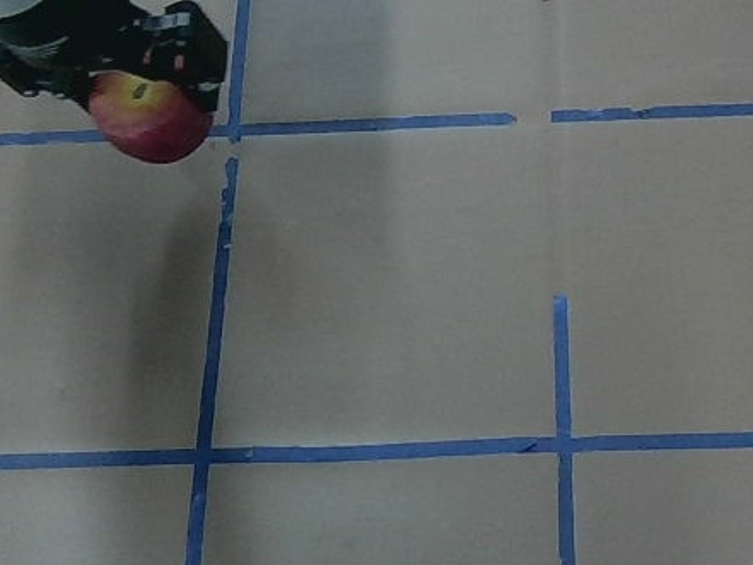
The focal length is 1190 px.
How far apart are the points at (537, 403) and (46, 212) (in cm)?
38.6
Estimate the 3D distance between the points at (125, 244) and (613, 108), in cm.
37.0
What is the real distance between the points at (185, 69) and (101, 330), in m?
0.21
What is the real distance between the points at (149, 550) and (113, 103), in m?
0.29
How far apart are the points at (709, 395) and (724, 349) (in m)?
0.03
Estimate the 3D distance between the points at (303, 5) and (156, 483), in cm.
37.1
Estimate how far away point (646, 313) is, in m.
0.82
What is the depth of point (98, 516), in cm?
77.8
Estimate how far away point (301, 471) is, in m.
0.79
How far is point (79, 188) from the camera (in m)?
0.88
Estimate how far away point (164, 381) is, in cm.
82.1
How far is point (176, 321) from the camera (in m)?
0.83
